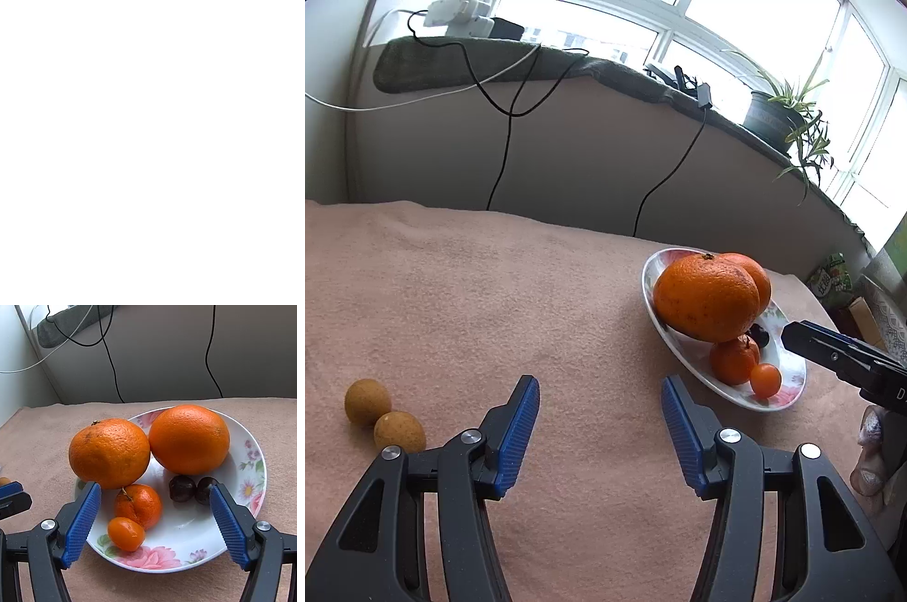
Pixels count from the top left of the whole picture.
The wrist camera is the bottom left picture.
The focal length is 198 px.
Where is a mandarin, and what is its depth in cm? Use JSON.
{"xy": [138, 504], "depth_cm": 14.5}
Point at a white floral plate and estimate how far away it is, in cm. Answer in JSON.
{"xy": [252, 457], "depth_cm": 15.7}
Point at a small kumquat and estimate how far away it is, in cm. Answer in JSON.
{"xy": [125, 533], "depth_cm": 12.3}
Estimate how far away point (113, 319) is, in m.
0.36
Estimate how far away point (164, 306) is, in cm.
31.5
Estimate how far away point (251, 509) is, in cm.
12.2
